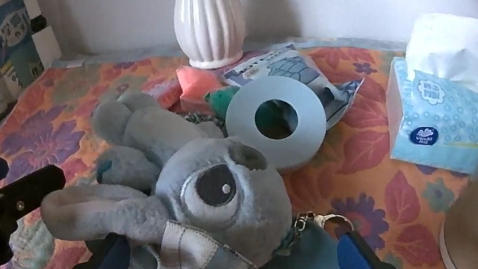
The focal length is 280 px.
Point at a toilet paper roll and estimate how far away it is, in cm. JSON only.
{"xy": [289, 152], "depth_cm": 17.1}
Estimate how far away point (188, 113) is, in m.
0.245
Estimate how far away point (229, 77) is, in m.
0.270
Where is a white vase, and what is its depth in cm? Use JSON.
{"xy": [210, 23], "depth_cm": 29.1}
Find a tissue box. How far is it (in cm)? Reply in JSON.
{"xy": [441, 124], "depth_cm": 14.2}
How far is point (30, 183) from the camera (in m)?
0.117
